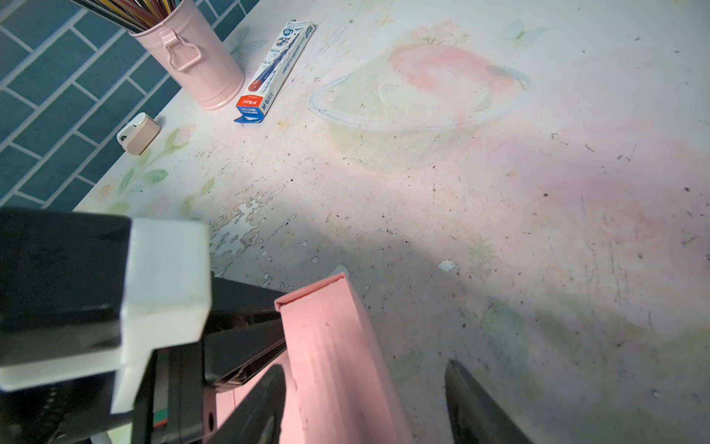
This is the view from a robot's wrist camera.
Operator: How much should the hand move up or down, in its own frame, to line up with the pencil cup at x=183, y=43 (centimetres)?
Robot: You'd move 14.8 cm up.
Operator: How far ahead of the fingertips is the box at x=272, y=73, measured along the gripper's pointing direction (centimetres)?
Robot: 39.3 cm forward.
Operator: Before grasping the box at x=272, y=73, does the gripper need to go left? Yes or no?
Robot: Yes.
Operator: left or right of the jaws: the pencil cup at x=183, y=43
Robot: That's left.
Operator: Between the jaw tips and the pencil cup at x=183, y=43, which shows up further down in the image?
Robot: The jaw tips are further down in the image.
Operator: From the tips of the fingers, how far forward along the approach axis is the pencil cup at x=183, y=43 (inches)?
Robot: About 13.8 in.
